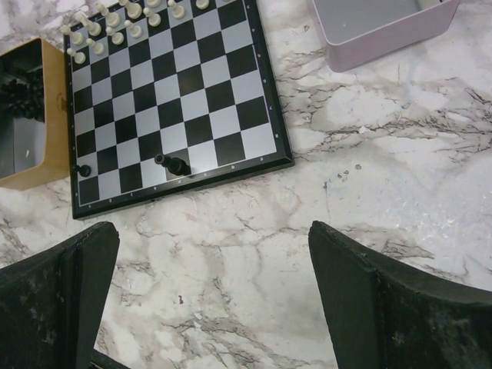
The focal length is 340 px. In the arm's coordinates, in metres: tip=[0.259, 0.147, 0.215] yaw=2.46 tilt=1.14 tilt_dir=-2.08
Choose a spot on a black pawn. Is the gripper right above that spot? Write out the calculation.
Black pawn: pixel (177, 167)
Where the gripper would land: (292, 249)
Offset right in the image ≈ -0.115 m
Offset up in the image ≈ 0.091 m
Image right, in the arm's axes = (cos(yaw), sin(yaw)) = (cos(2.46), sin(2.46)) = (-0.777, 0.630)
Image up, in the arm's axes = (-sin(yaw), cos(yaw)) = (-0.630, -0.777)
Move = offset right · image right + offset up · image up = -0.115 · (-0.777, 0.630) + 0.091 · (-0.630, -0.777) = (0.032, -0.143) m
New position = tip + move = (0.259, 0.147) + (0.032, -0.143) = (0.291, 0.004) m
Length of the move = √(0.032² + (-0.143)²) = 0.147 m
Lined up (within 0.02 m)? 0.147 ≥ 0.02, so no
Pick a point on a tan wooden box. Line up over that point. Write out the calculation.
Tan wooden box: pixel (25, 159)
Where the gripper would land: (292, 249)
Offset right in the image ≈ -0.377 m
Offset up in the image ≈ 0.140 m
Image right, in the arm's axes = (cos(yaw), sin(yaw)) = (cos(2.46), sin(2.46)) = (-0.777, 0.630)
Image up, in the arm's axes = (-sin(yaw), cos(yaw)) = (-0.630, -0.777)
Move = offset right · image right + offset up · image up = -0.377 · (-0.777, 0.630) + 0.140 · (-0.630, -0.777) = (0.205, -0.346) m
New position = tip + move = (0.259, 0.147) + (0.205, -0.346) = (0.464, -0.199) m
Length of the move = √(0.205² + (-0.346)²) = 0.402 m
Lined up before the move (within 0.02 m)? 0.402 ≥ 0.02, so no
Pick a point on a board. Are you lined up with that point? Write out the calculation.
Board: pixel (172, 96)
Where the gripper would land: (292, 249)
Offset right in the image ≈ -0.125 m
Offset up in the image ≈ 0.179 m
Image right, in the arm's axes = (cos(yaw), sin(yaw)) = (cos(2.46), sin(2.46)) = (-0.777, 0.630)
Image up, in the arm's axes = (-sin(yaw), cos(yaw)) = (-0.630, -0.777)
Move = offset right · image right + offset up · image up = -0.125 · (-0.777, 0.630) + 0.179 · (-0.630, -0.777) = (-0.016, -0.218) m
New position = tip + move = (0.259, 0.147) + (-0.016, -0.218) = (0.243, -0.071) m
Length of the move = √((-0.016)² + (-0.218)²) = 0.219 m
Lined up (within 0.02 m)? 0.219 ≥ 0.02, so no
